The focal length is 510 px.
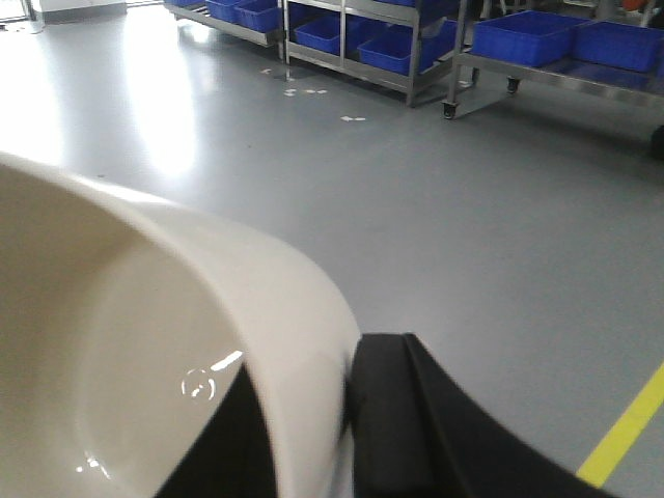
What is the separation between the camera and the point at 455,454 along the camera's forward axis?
0.233 feet

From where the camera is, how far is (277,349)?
0.091 m

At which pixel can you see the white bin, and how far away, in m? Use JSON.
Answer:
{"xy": [157, 343], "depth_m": 0.192}

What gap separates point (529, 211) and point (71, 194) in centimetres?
217.3

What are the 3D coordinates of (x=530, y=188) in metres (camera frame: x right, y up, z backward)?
(0.885, 0.191, -2.304)

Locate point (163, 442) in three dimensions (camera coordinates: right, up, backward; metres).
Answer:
(-0.058, -0.073, -0.179)

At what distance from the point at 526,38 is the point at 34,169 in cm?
285.2

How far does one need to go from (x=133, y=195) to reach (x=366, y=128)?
2.866 meters

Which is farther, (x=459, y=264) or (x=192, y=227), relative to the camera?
(x=459, y=264)

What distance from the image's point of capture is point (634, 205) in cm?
216.6

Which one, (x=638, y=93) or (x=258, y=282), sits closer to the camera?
(x=258, y=282)

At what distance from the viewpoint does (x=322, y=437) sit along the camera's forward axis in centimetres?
9.1

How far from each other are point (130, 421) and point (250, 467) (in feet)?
0.428

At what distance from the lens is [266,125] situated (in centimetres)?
296.7

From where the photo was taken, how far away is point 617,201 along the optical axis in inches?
86.29

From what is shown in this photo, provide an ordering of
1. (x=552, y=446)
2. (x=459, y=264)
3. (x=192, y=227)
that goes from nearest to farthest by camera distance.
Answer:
(x=192, y=227) → (x=552, y=446) → (x=459, y=264)

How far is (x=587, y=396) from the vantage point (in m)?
1.341

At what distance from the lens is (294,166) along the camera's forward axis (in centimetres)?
250.3
